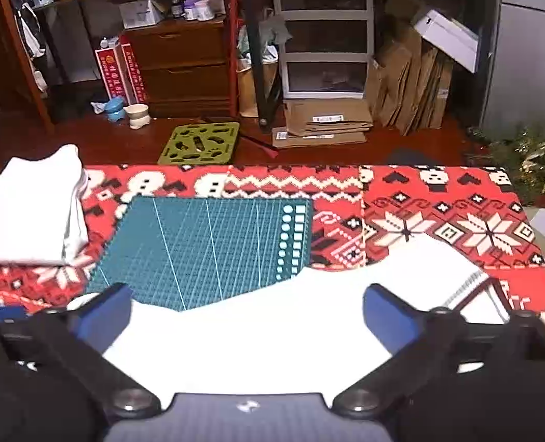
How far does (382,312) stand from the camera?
115 millimetres

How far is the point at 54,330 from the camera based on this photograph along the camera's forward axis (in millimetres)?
76

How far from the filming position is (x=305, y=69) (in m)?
1.849

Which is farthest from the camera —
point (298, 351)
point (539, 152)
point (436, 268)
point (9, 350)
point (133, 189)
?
point (539, 152)

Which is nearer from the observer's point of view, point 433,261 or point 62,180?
point 433,261

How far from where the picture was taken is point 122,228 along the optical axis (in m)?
0.627

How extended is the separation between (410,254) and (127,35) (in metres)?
1.728

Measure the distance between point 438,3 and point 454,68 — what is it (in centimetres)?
31.7

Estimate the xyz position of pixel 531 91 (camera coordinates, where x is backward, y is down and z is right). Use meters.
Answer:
(-1.326, -0.537, 1.139)

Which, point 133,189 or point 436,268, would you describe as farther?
point 133,189

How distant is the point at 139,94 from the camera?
1974mm

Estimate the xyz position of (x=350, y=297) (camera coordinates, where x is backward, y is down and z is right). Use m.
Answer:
(-0.487, 0.099, 0.102)

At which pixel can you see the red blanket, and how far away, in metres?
(443, 212), 0.584 metres

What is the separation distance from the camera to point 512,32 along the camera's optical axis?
117.5 cm

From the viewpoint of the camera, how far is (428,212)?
1.926 ft

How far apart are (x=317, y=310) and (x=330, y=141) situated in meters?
1.247

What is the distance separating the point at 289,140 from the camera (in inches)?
65.30

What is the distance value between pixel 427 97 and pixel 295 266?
1356 mm
